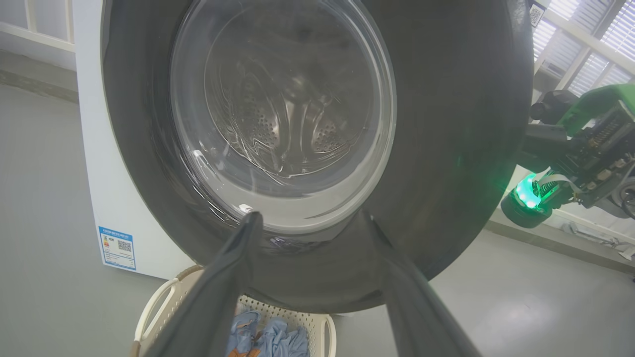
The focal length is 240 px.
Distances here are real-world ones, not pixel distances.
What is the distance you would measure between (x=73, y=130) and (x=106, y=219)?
82.8 cm

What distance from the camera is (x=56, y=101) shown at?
1.092 meters

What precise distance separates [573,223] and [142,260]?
7.522ft

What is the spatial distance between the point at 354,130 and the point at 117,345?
583 millimetres

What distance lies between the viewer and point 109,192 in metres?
0.430

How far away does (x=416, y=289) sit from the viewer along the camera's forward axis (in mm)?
67

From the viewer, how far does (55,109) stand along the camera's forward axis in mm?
1029

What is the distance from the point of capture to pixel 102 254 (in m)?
0.512

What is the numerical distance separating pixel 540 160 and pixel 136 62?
18.58 inches

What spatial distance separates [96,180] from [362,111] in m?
0.476

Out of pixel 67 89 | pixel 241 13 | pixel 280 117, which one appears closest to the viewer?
pixel 241 13

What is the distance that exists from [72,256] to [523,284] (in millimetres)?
1622

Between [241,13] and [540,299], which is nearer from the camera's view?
[241,13]

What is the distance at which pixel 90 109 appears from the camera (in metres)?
0.357

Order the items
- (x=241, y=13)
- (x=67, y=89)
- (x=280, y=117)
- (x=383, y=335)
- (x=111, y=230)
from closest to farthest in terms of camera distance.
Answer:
(x=241, y=13) < (x=280, y=117) < (x=111, y=230) < (x=383, y=335) < (x=67, y=89)

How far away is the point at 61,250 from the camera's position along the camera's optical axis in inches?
21.40

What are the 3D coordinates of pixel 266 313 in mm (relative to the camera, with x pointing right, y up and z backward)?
(-114, -265, -527)

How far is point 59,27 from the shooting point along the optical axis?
1016mm

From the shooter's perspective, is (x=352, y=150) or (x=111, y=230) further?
(x=111, y=230)

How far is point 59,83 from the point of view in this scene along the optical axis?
1.074 meters

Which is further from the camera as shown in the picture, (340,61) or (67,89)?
(67,89)

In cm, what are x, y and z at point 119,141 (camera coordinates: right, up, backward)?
(-29.9, 7.5, -35.6)

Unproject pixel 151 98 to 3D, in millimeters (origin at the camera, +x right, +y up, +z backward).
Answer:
(-239, 133, -342)
